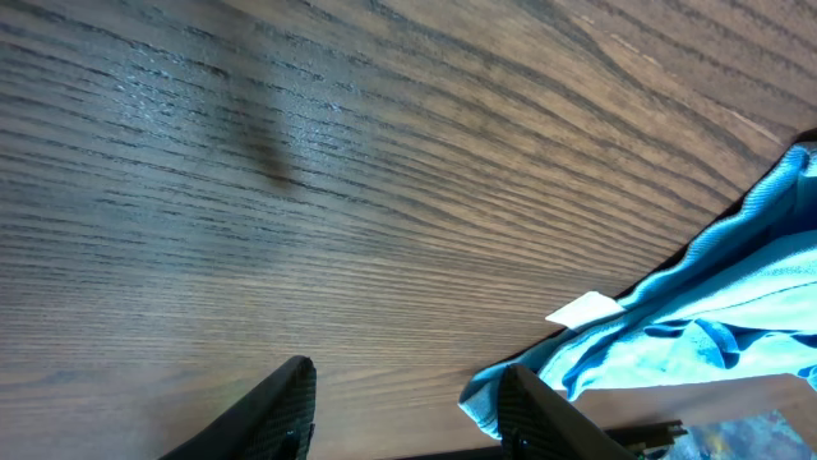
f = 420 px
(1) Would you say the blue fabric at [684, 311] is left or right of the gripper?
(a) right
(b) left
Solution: a
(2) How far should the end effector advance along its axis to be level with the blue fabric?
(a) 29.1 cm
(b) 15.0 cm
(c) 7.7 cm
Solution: c
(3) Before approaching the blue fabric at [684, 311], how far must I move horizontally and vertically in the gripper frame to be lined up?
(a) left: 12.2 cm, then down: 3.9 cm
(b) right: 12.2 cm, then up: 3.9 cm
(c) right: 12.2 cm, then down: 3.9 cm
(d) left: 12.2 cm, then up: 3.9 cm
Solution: c
